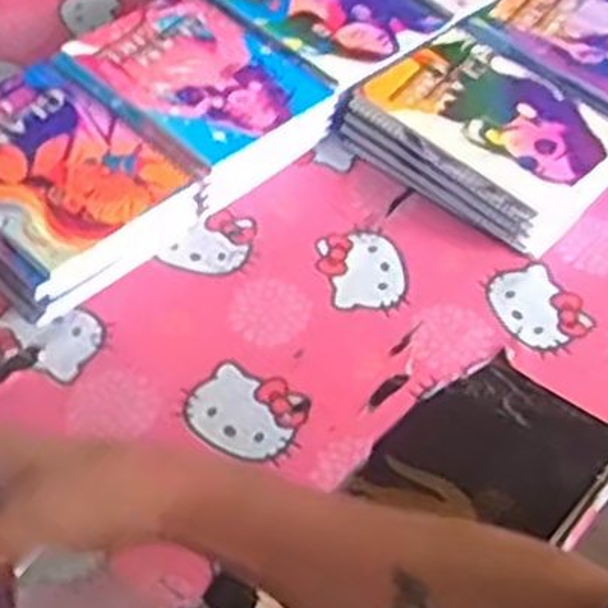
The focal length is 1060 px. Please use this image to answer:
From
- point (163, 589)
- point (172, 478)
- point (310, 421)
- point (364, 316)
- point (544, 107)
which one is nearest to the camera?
point (172, 478)

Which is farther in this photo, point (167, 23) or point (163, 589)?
point (167, 23)

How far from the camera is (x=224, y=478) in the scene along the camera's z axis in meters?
0.474

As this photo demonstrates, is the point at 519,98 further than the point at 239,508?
Yes

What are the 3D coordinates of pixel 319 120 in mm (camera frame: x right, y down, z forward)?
(14, -164, 949)

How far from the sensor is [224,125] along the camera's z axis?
0.881m

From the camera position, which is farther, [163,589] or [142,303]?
[142,303]

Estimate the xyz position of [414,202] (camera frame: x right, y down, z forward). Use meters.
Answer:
(0.095, -0.087, 0.923)

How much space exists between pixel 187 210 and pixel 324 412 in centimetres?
21.2

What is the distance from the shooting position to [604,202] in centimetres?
96.3

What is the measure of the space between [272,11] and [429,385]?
417 mm

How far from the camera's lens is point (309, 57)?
3.160 ft

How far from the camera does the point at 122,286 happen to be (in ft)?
2.700

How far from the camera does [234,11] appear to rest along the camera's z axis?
39.27 inches

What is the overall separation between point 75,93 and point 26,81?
42 millimetres

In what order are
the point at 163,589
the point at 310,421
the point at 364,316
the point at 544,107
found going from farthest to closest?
the point at 544,107, the point at 364,316, the point at 310,421, the point at 163,589

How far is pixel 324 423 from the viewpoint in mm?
763

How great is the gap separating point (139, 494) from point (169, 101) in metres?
0.497

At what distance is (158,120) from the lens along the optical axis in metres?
0.876

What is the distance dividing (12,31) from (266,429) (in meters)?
0.513

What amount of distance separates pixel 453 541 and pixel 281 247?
42.2cm

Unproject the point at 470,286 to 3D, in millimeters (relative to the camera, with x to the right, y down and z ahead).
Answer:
(134, -14, 869)

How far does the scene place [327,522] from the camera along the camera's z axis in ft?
1.574
